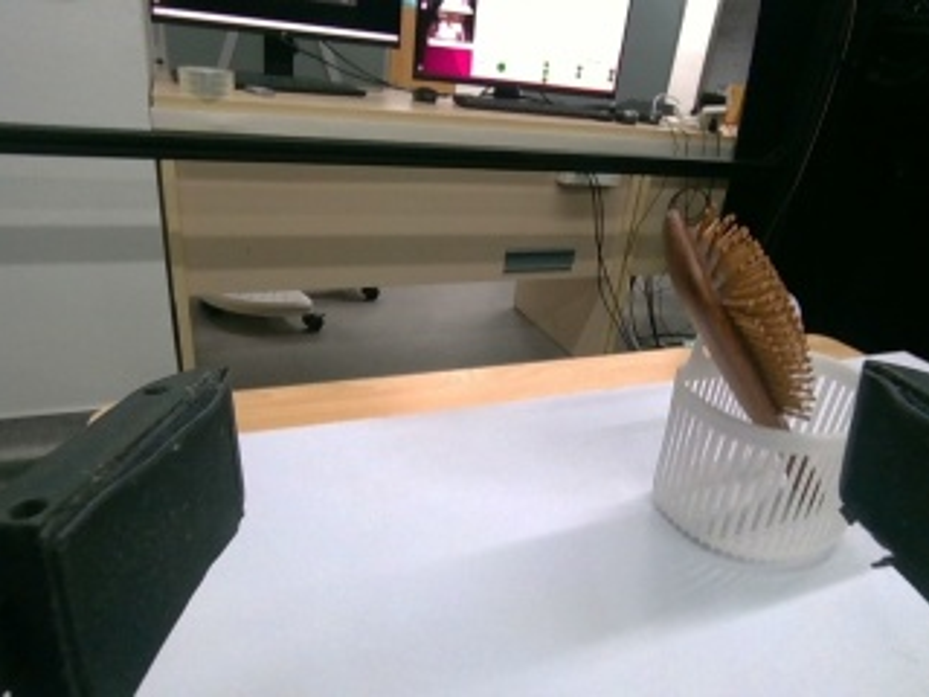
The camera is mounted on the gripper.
Is the part of the basket @ 747,477 lost if only the left half of the frame is kept?
=> yes
Were the photo reflected across its horizontal midline, where would the brown wooden hairbrush end up, left or right?
=> right
Suppose the planner flips the frame vertically. Which side, right or left, holds the brown wooden hairbrush?
=> right
To drag the basket @ 747,477 toward the middle of the image, which side of it do you hold, right or left?
=> left
